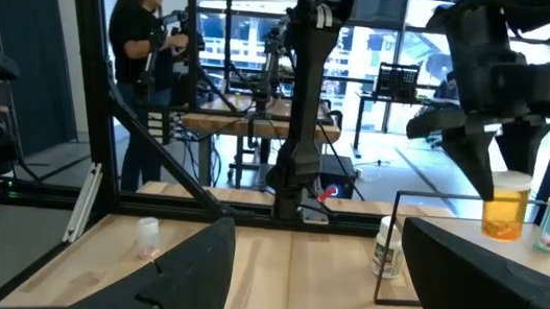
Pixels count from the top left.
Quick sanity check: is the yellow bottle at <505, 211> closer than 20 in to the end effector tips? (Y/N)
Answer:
Y
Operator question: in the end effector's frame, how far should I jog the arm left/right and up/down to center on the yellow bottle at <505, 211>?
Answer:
8.1 in right, then 3.9 in down
